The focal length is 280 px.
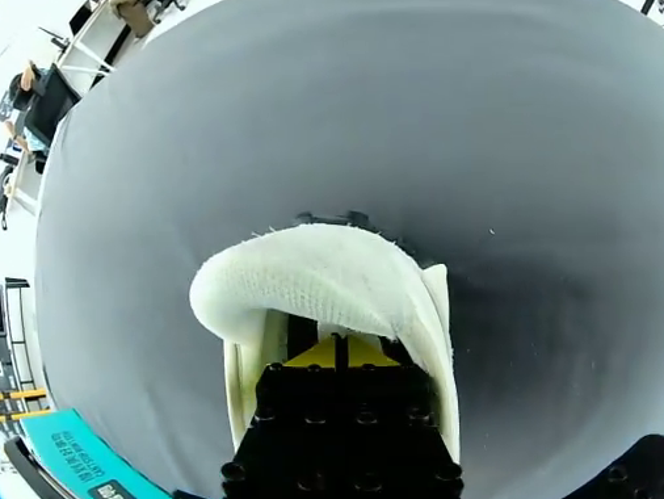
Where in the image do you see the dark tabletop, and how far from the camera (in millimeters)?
(477, 107), 148 millimeters

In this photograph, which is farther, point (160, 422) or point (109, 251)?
point (109, 251)

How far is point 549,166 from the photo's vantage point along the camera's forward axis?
0.13 meters

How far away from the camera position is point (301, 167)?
0.18 m

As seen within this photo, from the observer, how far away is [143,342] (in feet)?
0.68

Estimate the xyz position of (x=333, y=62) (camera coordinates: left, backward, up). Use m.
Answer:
(0.000, -0.180, 0.145)

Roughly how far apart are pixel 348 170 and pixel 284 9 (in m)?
0.21

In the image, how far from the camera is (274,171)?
182 millimetres

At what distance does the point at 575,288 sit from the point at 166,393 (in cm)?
32.7

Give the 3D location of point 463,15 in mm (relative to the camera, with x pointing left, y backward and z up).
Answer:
(-112, -153, 200)

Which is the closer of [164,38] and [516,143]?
[516,143]

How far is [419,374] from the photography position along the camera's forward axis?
0.243 feet

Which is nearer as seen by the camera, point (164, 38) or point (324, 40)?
point (324, 40)

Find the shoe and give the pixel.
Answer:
(320, 279)

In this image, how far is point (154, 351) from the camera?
20.2cm

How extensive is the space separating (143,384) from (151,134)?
258 millimetres

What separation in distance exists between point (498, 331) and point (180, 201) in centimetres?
24.9

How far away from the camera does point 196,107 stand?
0.22 m

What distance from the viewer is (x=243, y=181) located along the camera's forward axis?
0.19m
